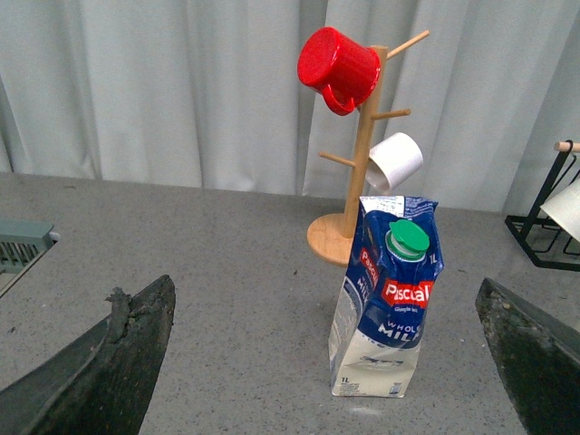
Can you tell how far the spot at column 335, row 61 is from the camera? Reply in plain English. 38.2 cm from the camera.
As seen in the photo, which lies farther from the camera: the spot at column 351, row 135 or the spot at column 213, row 345? Reply in plain English. Looks like the spot at column 351, row 135.
At what distance from the camera does the spot at column 386, row 243 appear? Reply in plain English. The spot at column 386, row 243 sits about 28.3 cm away.
Tell me how far it is between the spot at column 292, row 37 and the spot at column 386, row 243. Reply in plain English. Looks like 41.9 cm.
distance from camera to the spot at column 481, row 216? Reply in plain English. Looks like 69.5 cm.
distance from camera to the spot at column 287, row 127? Reply in plain English. Its depth is about 64.0 cm.
